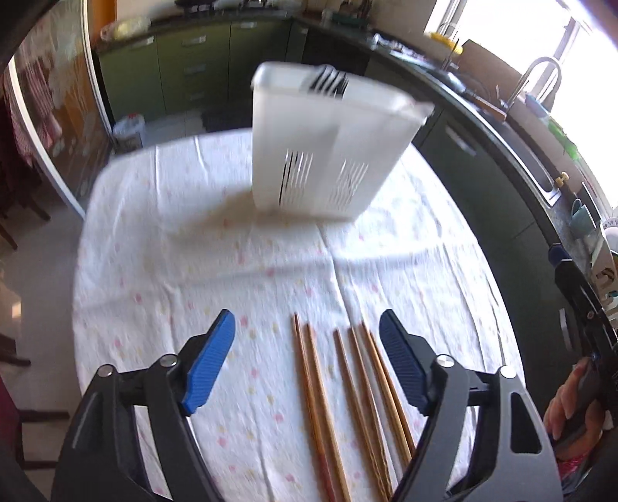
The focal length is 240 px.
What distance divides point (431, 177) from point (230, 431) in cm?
49.9

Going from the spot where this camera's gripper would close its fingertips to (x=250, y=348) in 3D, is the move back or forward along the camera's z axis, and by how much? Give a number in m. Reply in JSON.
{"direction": "forward", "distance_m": 0.085}

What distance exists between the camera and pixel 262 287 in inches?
9.68

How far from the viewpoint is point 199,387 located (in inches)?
2.59

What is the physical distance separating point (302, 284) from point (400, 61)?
0.91m

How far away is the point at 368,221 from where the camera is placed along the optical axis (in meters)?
0.31

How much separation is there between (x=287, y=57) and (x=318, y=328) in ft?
5.98

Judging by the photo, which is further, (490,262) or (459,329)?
(490,262)

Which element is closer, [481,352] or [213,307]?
[213,307]

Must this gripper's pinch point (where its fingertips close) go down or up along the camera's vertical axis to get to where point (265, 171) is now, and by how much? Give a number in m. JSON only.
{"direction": "up", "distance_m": 0.115}

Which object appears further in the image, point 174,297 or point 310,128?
point 174,297

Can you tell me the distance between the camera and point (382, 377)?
22.0 centimetres

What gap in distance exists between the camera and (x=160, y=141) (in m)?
1.28

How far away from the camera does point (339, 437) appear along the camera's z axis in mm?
186

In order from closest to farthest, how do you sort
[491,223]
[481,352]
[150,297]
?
1. [150,297]
2. [481,352]
3. [491,223]

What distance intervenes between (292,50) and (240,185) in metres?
1.55

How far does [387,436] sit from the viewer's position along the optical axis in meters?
0.19

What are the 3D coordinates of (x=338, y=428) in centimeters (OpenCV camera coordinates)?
(3.1, 17.5, 19.1)

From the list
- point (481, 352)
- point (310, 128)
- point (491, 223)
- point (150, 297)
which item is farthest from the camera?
point (491, 223)

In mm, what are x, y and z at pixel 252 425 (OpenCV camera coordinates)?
(-52, 164, 179)

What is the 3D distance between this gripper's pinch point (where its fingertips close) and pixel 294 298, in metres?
0.12

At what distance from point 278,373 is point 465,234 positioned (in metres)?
0.36

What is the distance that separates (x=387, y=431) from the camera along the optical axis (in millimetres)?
192

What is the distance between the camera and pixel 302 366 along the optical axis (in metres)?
0.22

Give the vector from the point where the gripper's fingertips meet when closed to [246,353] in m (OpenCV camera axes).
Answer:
(-0.058, 0.062, 0.082)

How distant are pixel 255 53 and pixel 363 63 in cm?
90.5

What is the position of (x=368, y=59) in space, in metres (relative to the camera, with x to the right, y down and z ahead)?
(0.252, -0.792, 0.703)
